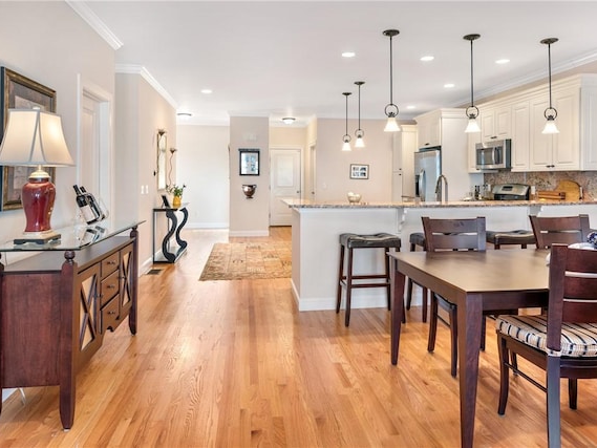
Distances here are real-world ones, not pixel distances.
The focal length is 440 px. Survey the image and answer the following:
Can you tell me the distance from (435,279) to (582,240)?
1.56 meters

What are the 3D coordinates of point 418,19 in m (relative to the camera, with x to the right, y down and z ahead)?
(1.01, -1.72, 3.68)

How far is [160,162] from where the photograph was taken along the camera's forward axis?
21.7ft

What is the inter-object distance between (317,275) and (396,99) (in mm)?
4178

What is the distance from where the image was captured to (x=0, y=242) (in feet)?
7.62

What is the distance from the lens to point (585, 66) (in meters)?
4.74

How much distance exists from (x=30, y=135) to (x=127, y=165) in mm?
3422

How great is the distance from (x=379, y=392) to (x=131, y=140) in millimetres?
4363

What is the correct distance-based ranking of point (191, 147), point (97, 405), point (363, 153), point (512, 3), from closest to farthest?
point (97, 405), point (512, 3), point (363, 153), point (191, 147)

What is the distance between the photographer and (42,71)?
2.80 m

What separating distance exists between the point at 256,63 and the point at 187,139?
244 inches

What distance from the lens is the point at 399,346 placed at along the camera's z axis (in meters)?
3.01

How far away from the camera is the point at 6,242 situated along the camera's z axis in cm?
231

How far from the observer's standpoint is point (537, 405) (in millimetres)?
2267

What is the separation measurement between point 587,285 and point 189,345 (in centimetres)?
251

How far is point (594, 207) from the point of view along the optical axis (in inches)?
173

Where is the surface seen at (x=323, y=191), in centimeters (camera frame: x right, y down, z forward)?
(53, -68, 917)

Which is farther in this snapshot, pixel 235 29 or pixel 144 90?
pixel 144 90

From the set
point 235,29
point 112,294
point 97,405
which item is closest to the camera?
point 97,405

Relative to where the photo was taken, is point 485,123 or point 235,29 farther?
point 485,123

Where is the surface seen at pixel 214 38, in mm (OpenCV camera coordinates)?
(-796, -1763, 4187)

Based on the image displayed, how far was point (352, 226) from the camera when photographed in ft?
13.2
